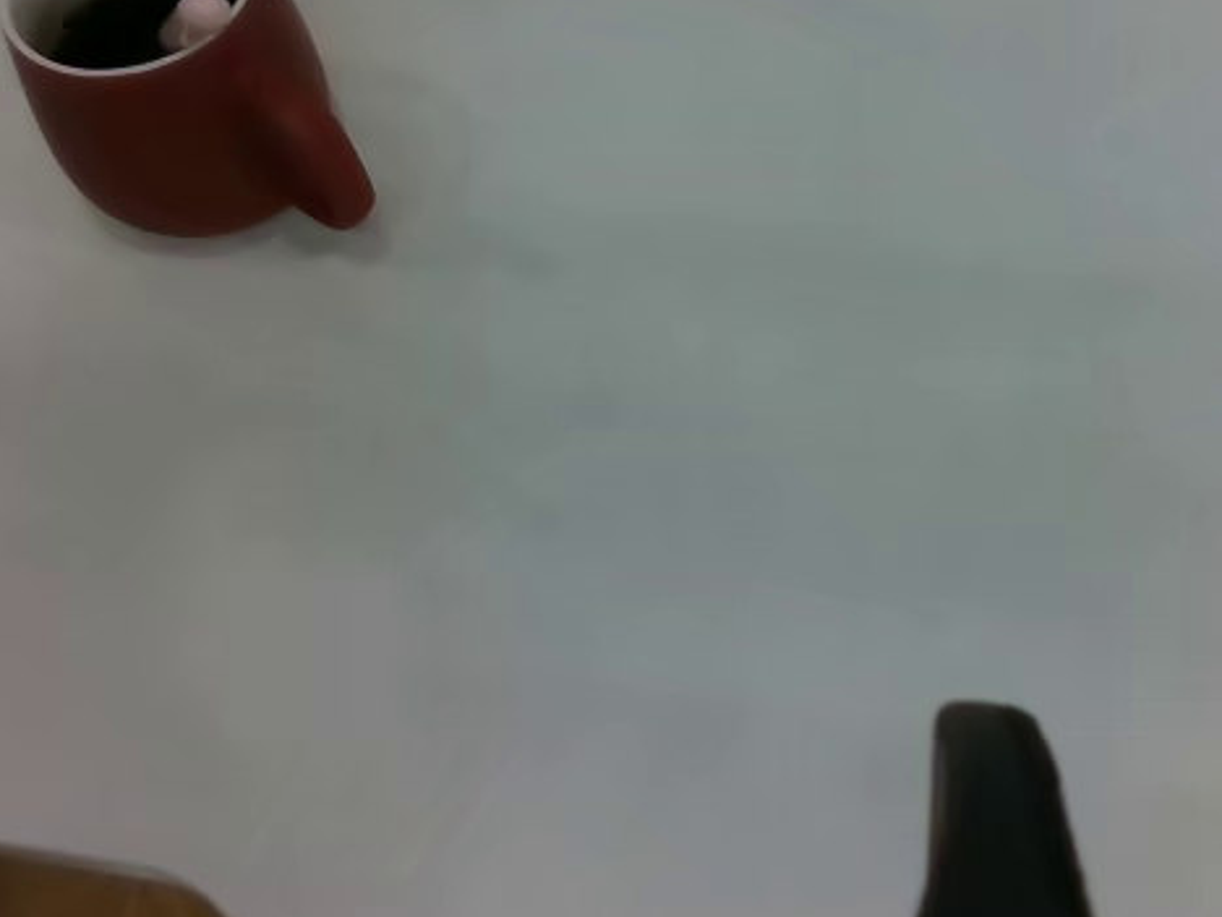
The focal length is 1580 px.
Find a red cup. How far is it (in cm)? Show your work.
Location: (171, 105)
Endpoints: (44, 140), (306, 28)
Apparent span = sqrt((306 - 44)**2 + (140 - 28)**2) = 285 px
Actual span ~ 9.7 cm
Distance = focal length * actual span / apparent span = 1580 * 9.7 / 285 = 53.8 cm
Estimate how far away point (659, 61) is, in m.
0.614
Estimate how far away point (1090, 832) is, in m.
0.471
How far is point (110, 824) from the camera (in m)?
0.473
